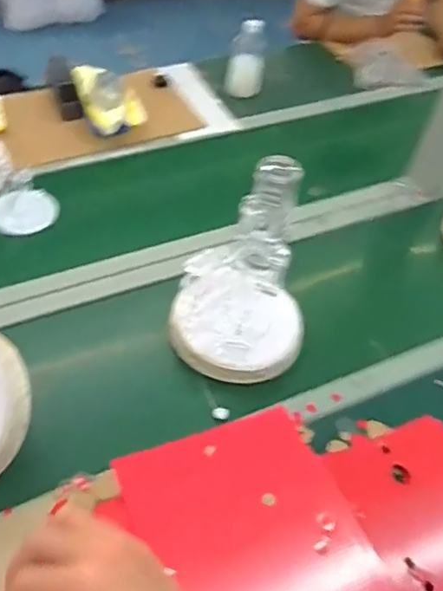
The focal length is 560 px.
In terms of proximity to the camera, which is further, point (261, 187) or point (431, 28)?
point (431, 28)

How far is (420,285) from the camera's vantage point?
1.202 meters

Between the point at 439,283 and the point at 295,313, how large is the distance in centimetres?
39.0

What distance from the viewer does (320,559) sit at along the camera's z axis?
2.045 ft

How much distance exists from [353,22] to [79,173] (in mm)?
1019

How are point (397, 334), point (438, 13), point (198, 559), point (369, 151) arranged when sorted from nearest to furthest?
1. point (198, 559)
2. point (397, 334)
3. point (369, 151)
4. point (438, 13)

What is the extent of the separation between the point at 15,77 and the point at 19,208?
0.835 m

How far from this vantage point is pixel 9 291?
0.944m

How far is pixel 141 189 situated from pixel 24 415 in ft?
2.141

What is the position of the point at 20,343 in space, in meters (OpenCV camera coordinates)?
(-0.339, 0.080, 0.919)

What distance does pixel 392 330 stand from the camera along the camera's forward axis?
1128 millimetres

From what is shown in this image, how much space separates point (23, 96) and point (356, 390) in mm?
1030

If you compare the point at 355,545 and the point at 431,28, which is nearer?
the point at 355,545

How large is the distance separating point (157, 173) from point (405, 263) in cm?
56.6

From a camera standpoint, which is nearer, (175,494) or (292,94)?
(175,494)

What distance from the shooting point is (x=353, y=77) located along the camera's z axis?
5.282ft

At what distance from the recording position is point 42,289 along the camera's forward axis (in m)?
0.963

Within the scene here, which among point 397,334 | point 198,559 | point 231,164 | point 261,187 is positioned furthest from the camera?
point 231,164

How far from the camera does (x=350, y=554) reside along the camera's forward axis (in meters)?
0.623

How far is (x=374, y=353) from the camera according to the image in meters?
1.095

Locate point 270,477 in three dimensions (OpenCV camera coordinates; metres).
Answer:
(0.052, 0.203, 0.651)

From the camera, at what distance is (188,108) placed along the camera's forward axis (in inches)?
55.22

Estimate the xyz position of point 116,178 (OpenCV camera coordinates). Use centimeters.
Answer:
(-22.9, -25.4, 119.8)
